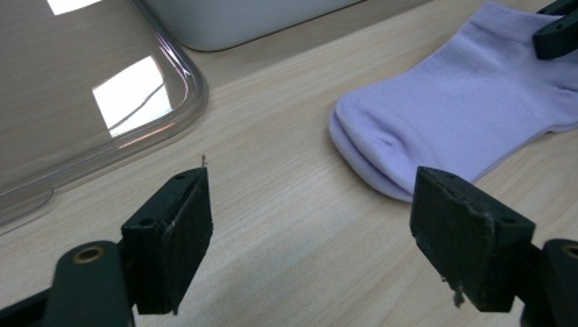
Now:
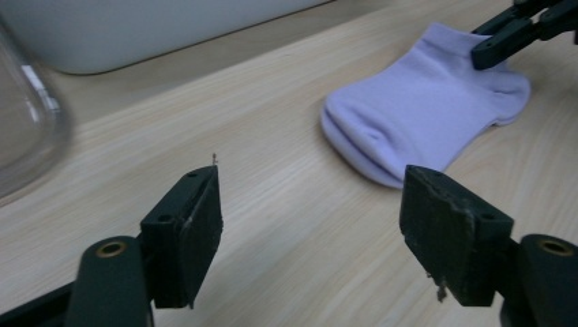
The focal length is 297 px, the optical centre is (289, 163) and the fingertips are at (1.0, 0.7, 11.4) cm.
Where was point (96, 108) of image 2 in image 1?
[220, 77]
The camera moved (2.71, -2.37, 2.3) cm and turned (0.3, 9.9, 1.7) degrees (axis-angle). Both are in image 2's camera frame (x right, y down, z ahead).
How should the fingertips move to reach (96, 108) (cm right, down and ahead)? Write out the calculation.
In image 1: (220, 77)
Lens distortion: small
Without the rotation = (220, 77) rotated by (-0.3, -9.9, -1.7) degrees = (160, 77)
Disparity in x = 160 - 96 = 64 px
Pixels from centre = 160 - 289 = -129 px
Depth = (focal length * move right - pixels from centre * move ahead) / disparity = (297 * 2.71 - (-129) * 2.3) / 64 = (804.87 - (-296.7)) / 64 = 1101.57 / 64 = 17.2 cm
Right of the camera = (x - centre x) * depth / focal length = (96 - 289) * 17.2 / 297 = -11.2 cm
Down from the camera = (y - centre y) * depth / focal length = (108 - 163) * 17.2 / 297 = -3.2 cm
Offset = (right, down, depth) - fingertips = (-11.2, -3.2, 17.2) - (1.0, 0.7, 11.4) = (-12.2, -3.9, 5.8) cm
Would closing now pinch that exact spot? no
